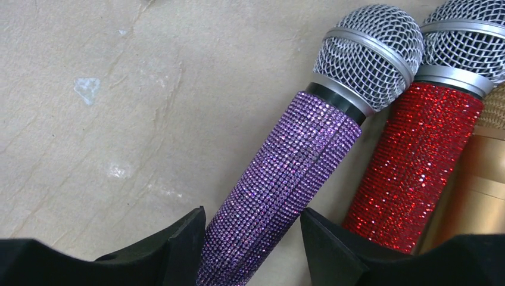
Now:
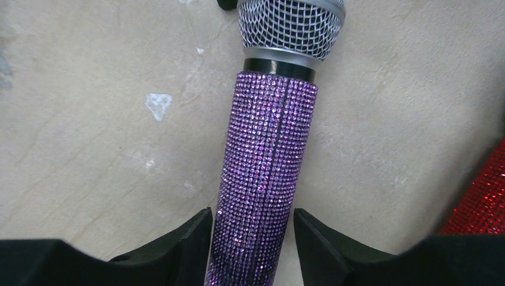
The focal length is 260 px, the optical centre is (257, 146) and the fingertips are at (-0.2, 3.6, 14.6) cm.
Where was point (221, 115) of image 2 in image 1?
[150, 93]
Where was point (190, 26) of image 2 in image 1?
[111, 9]
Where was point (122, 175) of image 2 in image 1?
[58, 163]
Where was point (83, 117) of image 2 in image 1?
[10, 108]
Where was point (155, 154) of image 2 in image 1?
[89, 138]
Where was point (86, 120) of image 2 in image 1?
[14, 111]
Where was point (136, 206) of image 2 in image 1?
[76, 192]
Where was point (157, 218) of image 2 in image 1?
[97, 203]
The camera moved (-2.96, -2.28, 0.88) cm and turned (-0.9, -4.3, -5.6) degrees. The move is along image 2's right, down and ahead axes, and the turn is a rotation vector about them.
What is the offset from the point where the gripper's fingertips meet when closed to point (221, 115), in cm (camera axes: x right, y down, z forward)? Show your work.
In image 1: (150, 93)
Lens distortion: small
Corrected for the turn = (150, 93) rotated by (0.9, 4.3, 5.6) degrees = (177, 81)
Disparity in x = 177 − 221 = -44 px
Pixels from centre = 177 − 257 = -80 px
Depth = (focal length × move right − pixels from centre × move ahead) ÷ disparity = (260 × (-2.96) − (-80) × 0.88) ÷ (-44) = (-769.6 − (-70.4)) ÷ (-44) = -699.2 ÷ (-44) = 15.9 cm
Right of the camera = (x − centre x) × depth ÷ focal length = (221 − 257) × 15.9 ÷ 260 = -2.2 cm
Down from the camera = (y − centre y) × depth ÷ focal length = (115 − 146) × 15.9 ÷ 260 = -1.9 cm
From the fingertips = (right, down, depth) − fingertips = (-2.2, -1.9, 15.9) − (-0.2, 3.6, 14.6) = (-2.0, -5.5, 1.3) cm
Would closing now pinch that exact spot? no
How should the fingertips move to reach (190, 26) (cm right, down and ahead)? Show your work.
In image 1: (111, 9)
Lens distortion: small
Corrected for the turn = (111, 9) rotated by (0.9, 4.3, 5.6) degrees = (148, -4)
Disparity in x = 148 − 190 = -42 px
Pixels from centre = 148 − 257 = -109 px
Depth = (focal length × move right − pixels from centre × move ahead) ÷ disparity = (260 × (-2.96) − (-109) × 0.88) ÷ (-42) = (-769.6 − (-95.92)) ÷ (-42) = -673.68 ÷ (-42) = 16.0 cm
Right of the camera = (x − centre x) × depth ÷ focal length = (190 − 257) × 16.0 ÷ 260 = -4.1 cm
Down from the camera = (y − centre y) × depth ÷ focal length = (26 − 146) × 16.0 ÷ 260 = -7.4 cm
From the fingertips = (right, down, depth) − fingertips = (-4.1, -7.4, 16.0) − (-0.2, 3.6, 14.6) = (-3.9, -11.0, 1.4) cm
Would closing now pinch that exact spot? no
